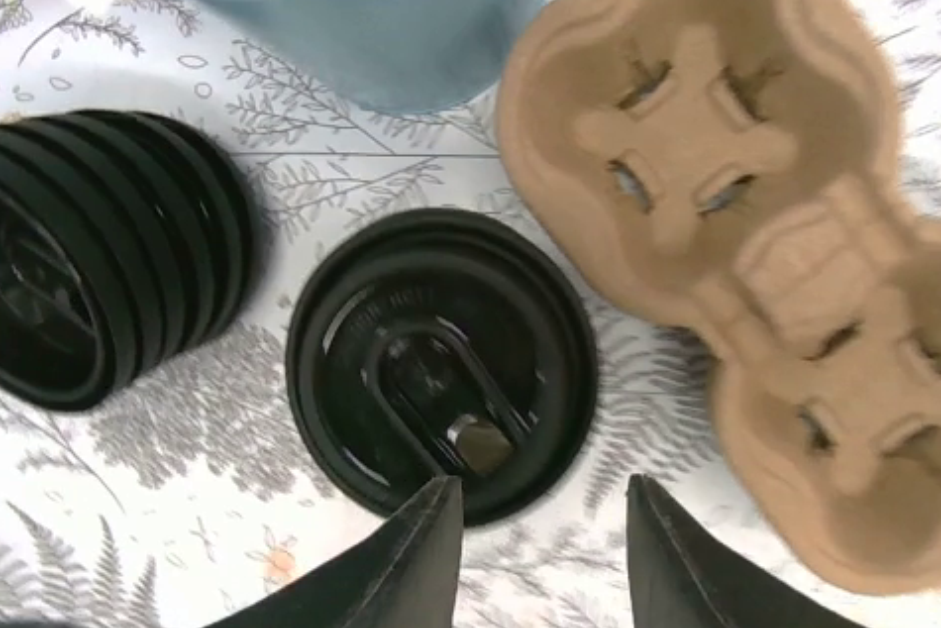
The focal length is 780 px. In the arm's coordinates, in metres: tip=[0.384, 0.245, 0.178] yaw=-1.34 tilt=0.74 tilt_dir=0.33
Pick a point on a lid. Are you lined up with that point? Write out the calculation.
Lid: pixel (440, 337)
Spot straight below the gripper: (565, 439)
Offset right in the image ≈ -0.033 m
Offset up in the image ≈ 0.026 m
Image right, in the arm's axes = (cos(yaw), sin(yaw)) = (cos(-1.34), sin(-1.34)) = (0.229, -0.973)
Image up, in the arm's axes = (-sin(yaw), cos(yaw)) = (0.973, 0.229)
Move = offset right × image right + offset up × image up = -0.033 × (0.229, -0.973) + 0.026 × (0.973, 0.229) = (0.018, 0.038) m
New position = tip + move = (0.384, 0.245) + (0.018, 0.038) = (0.402, 0.283) m
Distance to move = √(0.018² + 0.038²) = 0.042 m
Lined up (within 0.02 m)? 0.042 ≥ 0.02, so no
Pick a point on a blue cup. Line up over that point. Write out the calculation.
Blue cup: pixel (405, 8)
Spot straight below the gripper: (565, 439)
Offset right in the image ≈ -0.042 m
Offset up in the image ≈ 0.110 m
Image right, in the arm's axes = (cos(yaw), sin(yaw)) = (cos(-1.34), sin(-1.34)) = (0.229, -0.973)
Image up, in the arm's axes = (-sin(yaw), cos(yaw)) = (0.973, 0.229)
Move = offset right × image right + offset up × image up = -0.042 × (0.229, -0.973) + 0.110 × (0.973, 0.229) = (0.097, 0.066) m
New position = tip + move = (0.384, 0.245) + (0.097, 0.066) = (0.481, 0.311) m
Distance to move = √(0.097² + 0.066²) = 0.117 m
Lined up to begin with (within 0.02 m)? 0.117 ≥ 0.02, so no
